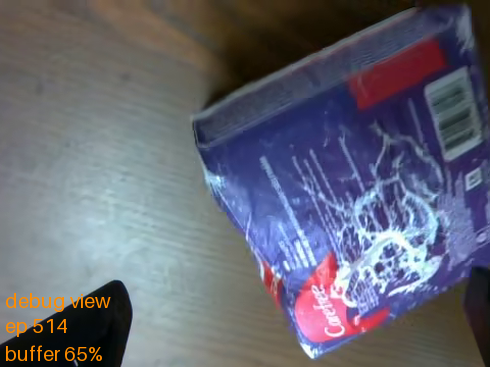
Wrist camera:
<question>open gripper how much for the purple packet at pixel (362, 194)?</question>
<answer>Approx. 0.111 metres.</answer>
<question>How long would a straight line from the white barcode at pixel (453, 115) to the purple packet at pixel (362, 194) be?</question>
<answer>Approx. 0.047 metres.</answer>
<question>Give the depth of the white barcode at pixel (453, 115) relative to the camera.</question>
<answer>Approx. 0.130 metres.</answer>
